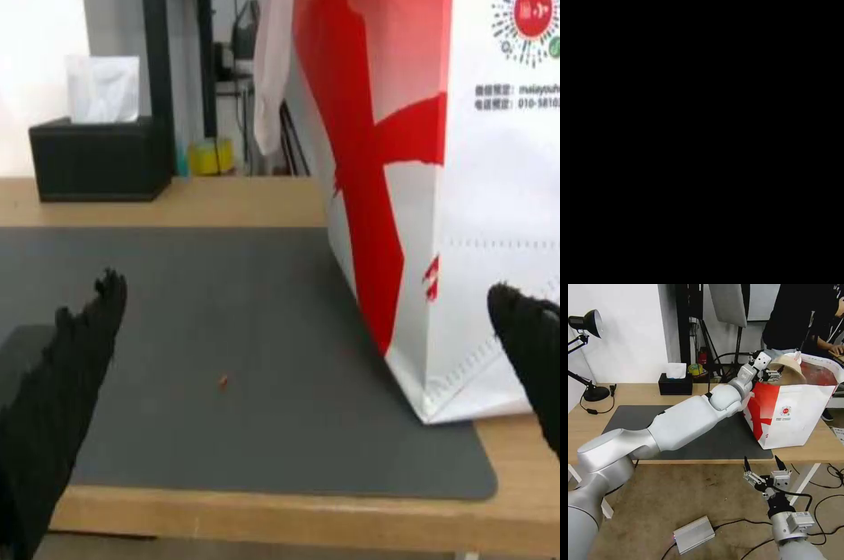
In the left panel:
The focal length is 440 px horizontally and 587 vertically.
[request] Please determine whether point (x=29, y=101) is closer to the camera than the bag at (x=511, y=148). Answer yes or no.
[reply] No
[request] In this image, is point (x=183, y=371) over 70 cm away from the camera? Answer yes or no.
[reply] No
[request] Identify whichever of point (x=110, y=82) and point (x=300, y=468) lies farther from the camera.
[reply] Point (x=110, y=82)
